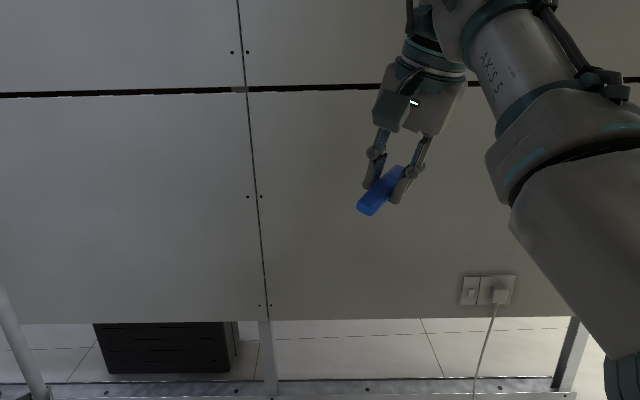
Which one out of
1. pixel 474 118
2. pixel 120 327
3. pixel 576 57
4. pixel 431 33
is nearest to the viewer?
pixel 576 57

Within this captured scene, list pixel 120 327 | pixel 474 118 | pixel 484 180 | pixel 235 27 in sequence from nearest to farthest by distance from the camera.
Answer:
pixel 235 27 → pixel 474 118 → pixel 484 180 → pixel 120 327

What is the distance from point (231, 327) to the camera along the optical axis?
1202 mm

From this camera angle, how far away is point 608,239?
0.470 feet

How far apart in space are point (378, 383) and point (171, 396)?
24.82 inches

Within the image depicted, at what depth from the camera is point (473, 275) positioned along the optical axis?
89.5 cm

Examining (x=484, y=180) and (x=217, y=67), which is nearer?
(x=217, y=67)

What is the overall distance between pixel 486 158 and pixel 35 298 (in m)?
1.124

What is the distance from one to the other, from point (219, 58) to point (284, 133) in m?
0.190

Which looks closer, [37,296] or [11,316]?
[11,316]

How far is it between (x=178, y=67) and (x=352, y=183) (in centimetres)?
42.3

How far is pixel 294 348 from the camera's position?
1275 millimetres

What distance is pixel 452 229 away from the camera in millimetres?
849

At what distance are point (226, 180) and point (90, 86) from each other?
32.1 cm

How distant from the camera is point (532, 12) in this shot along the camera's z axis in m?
0.230

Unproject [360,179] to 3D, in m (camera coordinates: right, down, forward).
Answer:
(0.089, -0.045, 0.803)

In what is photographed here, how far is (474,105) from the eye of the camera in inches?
29.16

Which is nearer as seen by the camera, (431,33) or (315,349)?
(431,33)

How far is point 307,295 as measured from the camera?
0.923 m

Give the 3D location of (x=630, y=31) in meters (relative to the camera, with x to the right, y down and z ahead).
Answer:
(0.582, -0.316, 0.687)

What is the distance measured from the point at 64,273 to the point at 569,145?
1.066 m

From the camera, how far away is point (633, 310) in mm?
139

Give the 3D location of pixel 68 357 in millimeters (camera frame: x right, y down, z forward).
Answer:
(-867, 543, 1262)
